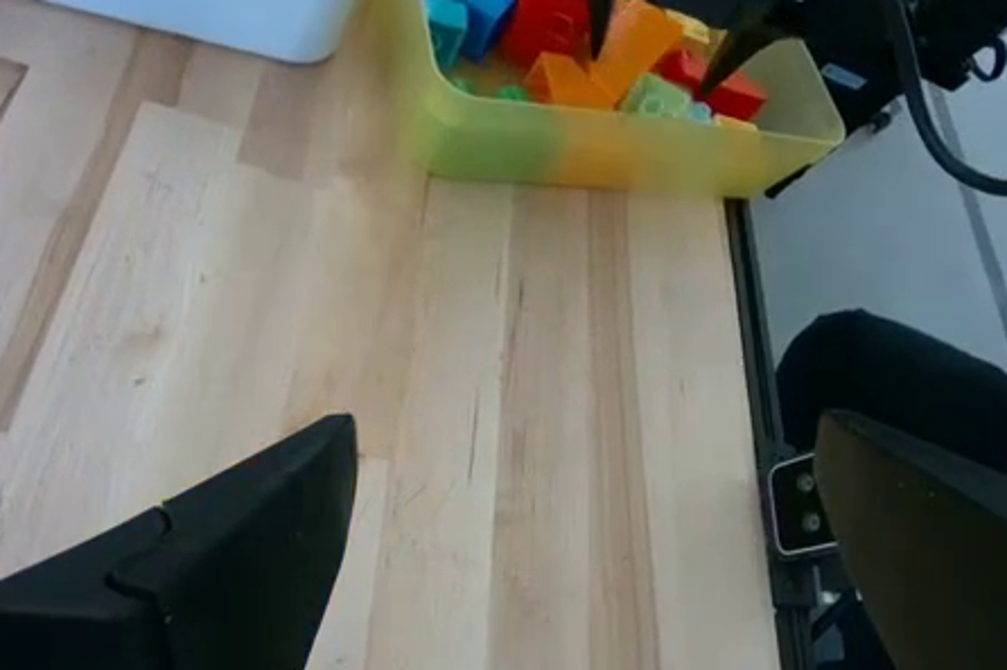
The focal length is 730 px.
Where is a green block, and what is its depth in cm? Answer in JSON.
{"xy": [662, 93], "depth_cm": 40.7}
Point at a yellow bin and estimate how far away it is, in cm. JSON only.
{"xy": [477, 138], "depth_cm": 34.2}
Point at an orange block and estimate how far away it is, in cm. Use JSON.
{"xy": [556, 82], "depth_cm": 39.2}
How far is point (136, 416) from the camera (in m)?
0.263
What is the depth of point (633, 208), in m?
0.417
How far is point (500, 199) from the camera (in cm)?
38.0
